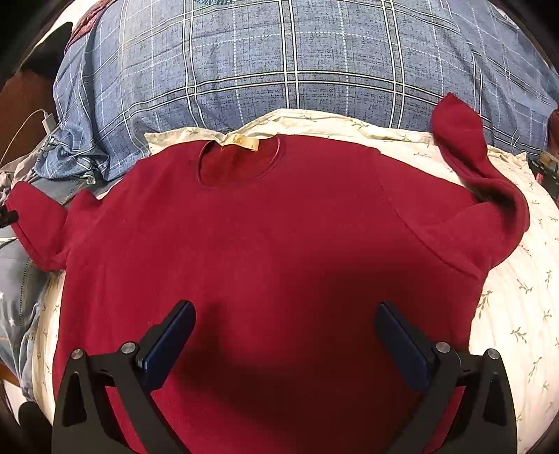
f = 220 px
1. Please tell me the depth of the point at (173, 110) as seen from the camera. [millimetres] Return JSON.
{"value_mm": 274}
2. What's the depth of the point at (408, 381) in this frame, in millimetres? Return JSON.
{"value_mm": 63}
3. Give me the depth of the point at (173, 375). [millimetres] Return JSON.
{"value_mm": 94}
